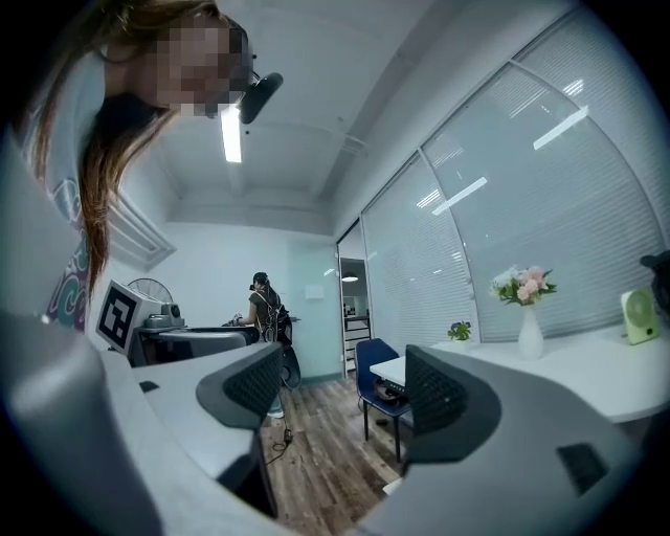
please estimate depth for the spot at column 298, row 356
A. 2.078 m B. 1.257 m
A
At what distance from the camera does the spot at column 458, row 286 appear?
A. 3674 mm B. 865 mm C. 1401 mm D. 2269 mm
B
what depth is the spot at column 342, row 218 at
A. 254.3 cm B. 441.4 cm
A
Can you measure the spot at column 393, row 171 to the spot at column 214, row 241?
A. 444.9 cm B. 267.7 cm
B
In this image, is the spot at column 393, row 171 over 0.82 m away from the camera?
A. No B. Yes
B
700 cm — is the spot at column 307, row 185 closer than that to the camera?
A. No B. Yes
B
